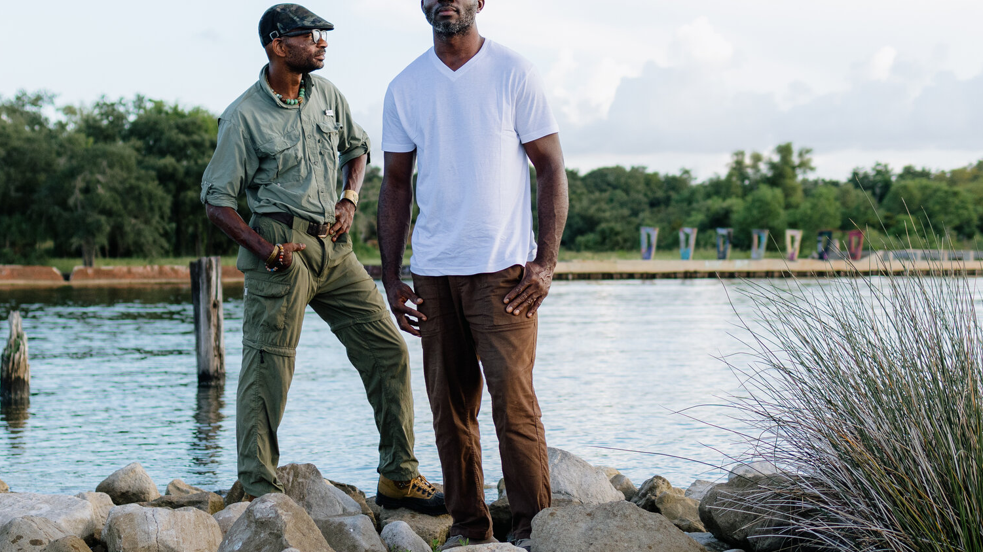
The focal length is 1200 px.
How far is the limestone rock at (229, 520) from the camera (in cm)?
550.8
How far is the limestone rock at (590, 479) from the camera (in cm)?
614.1
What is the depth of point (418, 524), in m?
5.54
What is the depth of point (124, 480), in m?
6.67
